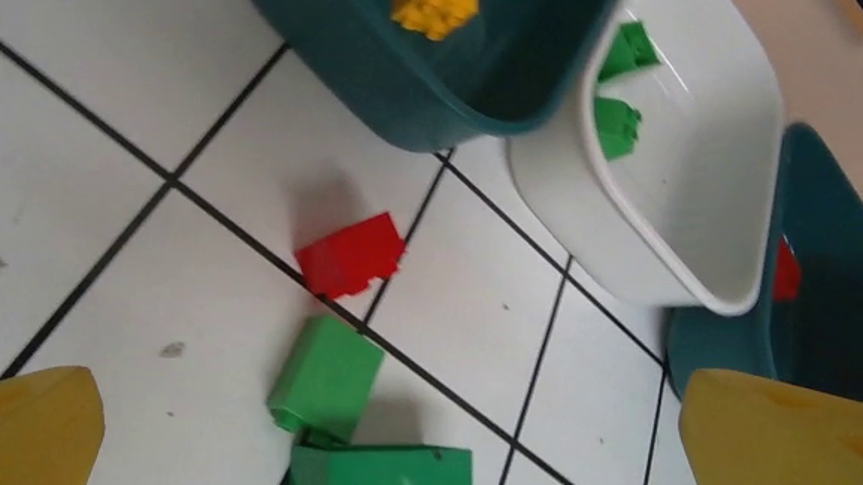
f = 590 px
[request] What distance separates the green lego @ (323, 387) from the camera?
Options: 45.1 cm | 21.8 cm
[reply] 21.8 cm
[request] How wide does the green lego @ (323, 387) measure? In centimeters, please.
[reply] 3.4 cm.
[request] Estimate depth: the white container @ (695, 200).
Options: 16.1 cm | 65.2 cm | 40.9 cm | 25.6 cm
[reply] 40.9 cm
[request] need distance the white container @ (695, 200) to the green lego @ (323, 387)
Options: 31.3 cm | 105.7 cm | 194.4 cm | 57.5 cm
[reply] 31.3 cm
